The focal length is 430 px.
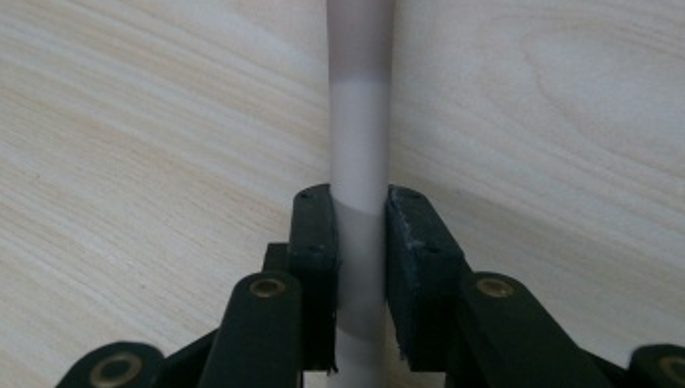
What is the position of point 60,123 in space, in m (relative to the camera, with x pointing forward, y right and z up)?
(0.139, -0.095, 0.024)

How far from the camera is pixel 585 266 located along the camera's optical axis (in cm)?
11.1

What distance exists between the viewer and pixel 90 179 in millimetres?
135

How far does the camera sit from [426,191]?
0.391ft

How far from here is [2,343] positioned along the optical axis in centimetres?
13.3

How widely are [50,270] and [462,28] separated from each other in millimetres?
147

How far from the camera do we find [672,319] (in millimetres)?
107

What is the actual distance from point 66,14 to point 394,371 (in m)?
0.157

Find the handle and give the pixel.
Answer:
(357, 135)

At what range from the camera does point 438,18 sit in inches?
4.89

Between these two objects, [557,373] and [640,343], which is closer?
[557,373]

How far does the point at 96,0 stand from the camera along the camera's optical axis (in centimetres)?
14.3

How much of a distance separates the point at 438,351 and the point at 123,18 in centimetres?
14.1

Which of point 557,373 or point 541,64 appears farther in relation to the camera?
point 541,64

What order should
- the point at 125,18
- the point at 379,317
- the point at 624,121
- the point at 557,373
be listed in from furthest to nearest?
the point at 125,18 → the point at 624,121 → the point at 379,317 → the point at 557,373

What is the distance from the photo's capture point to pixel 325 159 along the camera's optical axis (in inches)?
4.90

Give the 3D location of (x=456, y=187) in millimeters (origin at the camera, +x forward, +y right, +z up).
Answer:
(118, 31, 2)

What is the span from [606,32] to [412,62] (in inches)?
2.00
